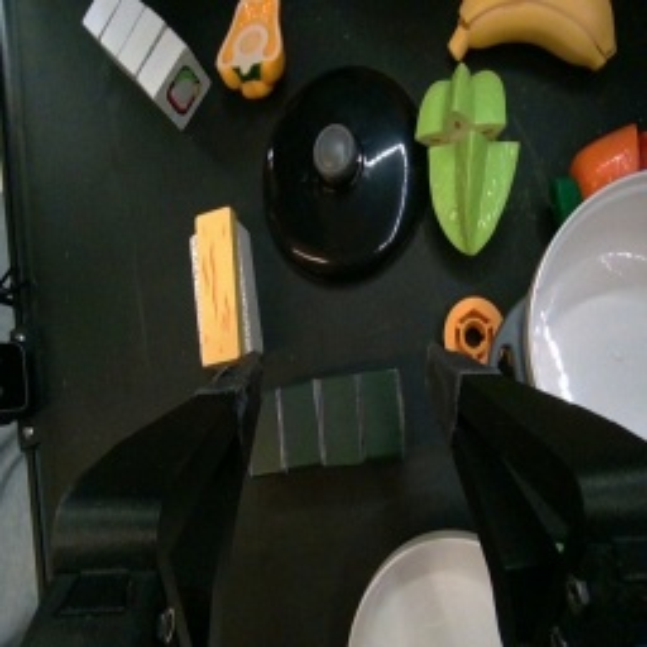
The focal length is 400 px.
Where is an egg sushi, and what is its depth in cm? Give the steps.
Position in the image: (223, 279)
Edges: (195, 289), (253, 283)
Size in pixels = √((253 − 195)² + (289 − 283)²) = 58 px
Real size ≈ 3.9 cm
Distance = focal length × real size / size in pixels = 400 × 3.9 / 58 = 26.9 cm
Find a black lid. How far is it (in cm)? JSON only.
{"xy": [347, 170], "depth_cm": 25.3}
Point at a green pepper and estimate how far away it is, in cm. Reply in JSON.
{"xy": [468, 157], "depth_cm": 22.1}
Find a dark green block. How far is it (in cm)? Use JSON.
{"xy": [329, 420], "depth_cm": 22.6}
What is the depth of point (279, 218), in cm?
28.2
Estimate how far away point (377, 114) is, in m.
0.267
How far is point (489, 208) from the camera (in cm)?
22.7
